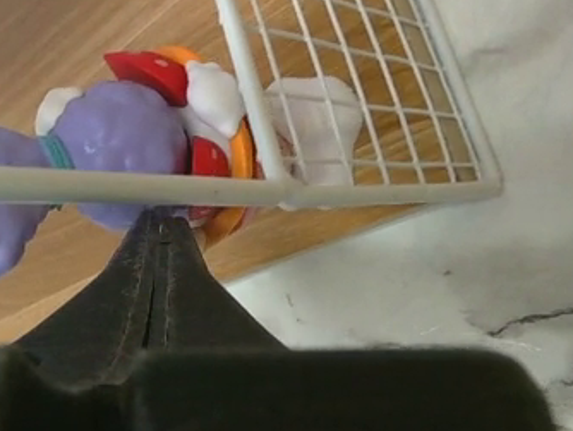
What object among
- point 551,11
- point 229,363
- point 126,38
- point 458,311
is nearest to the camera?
point 229,363

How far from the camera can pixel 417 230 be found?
0.187 metres

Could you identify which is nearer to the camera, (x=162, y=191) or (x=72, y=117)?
(x=162, y=191)

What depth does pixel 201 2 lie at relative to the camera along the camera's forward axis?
0.216 meters

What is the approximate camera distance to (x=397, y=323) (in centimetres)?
19.3

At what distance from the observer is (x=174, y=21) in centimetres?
22.4

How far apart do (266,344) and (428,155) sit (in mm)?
98

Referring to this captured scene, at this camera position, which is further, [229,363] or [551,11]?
[551,11]

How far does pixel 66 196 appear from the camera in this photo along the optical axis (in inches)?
3.20

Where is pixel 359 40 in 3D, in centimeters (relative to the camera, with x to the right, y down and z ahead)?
(1.9, -4.6, 17.8)

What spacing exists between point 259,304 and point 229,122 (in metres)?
0.096

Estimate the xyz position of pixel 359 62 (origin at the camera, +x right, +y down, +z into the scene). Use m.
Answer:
(0.019, -0.040, 0.179)

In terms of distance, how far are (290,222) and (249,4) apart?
0.068 meters

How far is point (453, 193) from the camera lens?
15.3 centimetres

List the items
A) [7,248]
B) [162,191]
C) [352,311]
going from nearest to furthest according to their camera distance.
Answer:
[162,191] < [7,248] < [352,311]

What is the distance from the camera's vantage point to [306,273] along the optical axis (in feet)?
0.695

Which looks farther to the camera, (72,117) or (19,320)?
(19,320)

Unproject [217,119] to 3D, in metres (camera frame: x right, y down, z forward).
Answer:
(-0.015, -0.021, 0.142)

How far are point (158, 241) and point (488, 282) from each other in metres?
0.089

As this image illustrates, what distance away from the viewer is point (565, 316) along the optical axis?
0.541 feet

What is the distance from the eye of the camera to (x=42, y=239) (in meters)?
0.287

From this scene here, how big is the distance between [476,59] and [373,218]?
0.161 ft

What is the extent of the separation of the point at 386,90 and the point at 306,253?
60mm
